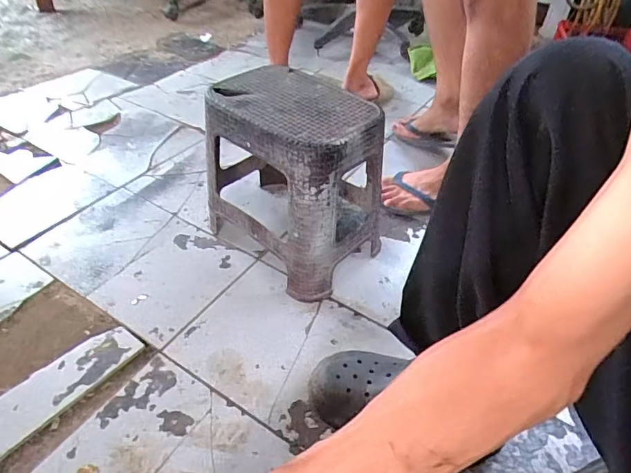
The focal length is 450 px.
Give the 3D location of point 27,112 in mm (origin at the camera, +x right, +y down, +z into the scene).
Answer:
(-824, -355, 1278)

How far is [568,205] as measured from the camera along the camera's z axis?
352 mm

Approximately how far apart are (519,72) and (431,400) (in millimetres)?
258

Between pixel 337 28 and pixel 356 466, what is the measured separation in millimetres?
1551

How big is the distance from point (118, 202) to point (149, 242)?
156 millimetres

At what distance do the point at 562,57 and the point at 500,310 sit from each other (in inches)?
7.59

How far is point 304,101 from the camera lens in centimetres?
72.2

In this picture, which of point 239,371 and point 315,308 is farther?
point 315,308

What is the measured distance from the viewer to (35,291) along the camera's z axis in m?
0.796

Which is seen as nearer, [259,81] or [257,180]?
[259,81]

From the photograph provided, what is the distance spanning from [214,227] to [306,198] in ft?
0.973

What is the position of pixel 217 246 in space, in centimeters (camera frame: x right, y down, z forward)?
(-19.5, 2.0, 88.9)

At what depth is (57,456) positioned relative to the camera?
1.941 ft

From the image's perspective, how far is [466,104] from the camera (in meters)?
0.827

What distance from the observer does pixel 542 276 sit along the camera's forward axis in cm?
28.4

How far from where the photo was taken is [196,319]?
0.759 meters

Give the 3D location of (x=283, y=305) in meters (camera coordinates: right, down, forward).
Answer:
(-0.057, 0.123, 0.793)

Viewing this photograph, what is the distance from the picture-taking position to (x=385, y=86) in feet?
4.369

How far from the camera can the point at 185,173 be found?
3.504 ft

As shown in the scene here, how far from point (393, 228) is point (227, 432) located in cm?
53.3

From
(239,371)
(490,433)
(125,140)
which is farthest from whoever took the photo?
(125,140)

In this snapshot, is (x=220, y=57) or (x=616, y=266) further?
(x=220, y=57)

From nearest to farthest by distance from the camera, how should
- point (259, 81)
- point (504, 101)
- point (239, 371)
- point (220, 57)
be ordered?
point (504, 101) < point (239, 371) < point (259, 81) < point (220, 57)
